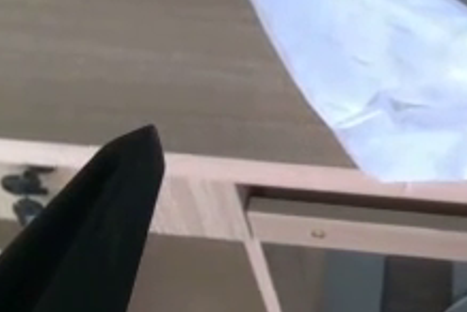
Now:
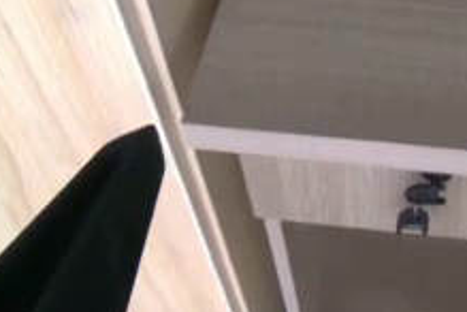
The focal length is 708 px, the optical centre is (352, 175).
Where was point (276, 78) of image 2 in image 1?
out of view
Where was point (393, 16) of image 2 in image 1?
[7, 9]
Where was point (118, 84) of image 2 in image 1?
out of view
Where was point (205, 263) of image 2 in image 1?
out of view
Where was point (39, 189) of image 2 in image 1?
out of view
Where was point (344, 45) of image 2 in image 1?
out of view
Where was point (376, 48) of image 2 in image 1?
out of view
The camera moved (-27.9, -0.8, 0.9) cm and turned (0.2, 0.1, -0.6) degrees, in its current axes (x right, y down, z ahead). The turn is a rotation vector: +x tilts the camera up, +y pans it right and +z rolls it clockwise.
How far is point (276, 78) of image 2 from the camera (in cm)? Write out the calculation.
Match in image 1: out of view, so can't triangulate
Estimated depth ≈ 47.1 cm
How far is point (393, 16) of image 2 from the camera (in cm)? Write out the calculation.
Match in image 1: (7, 9)
Lens distortion: small
Corrected for the turn = (7, 9) rotated by (-0.2, -0.1, 0.6) degrees = (7, 8)
Shift in x = 7 - 393 = -386 px
Pixels from centre = 7 - 352 = -345 px
Depth = (focal length × move right - pixels from centre × move ahead) / shift = (708 × (-27.9) - (-345) × 0.9) / (-386) = (-19753.2 - (-310.5)) / (-386) = -19442.7 / (-386) = 50.4 cm
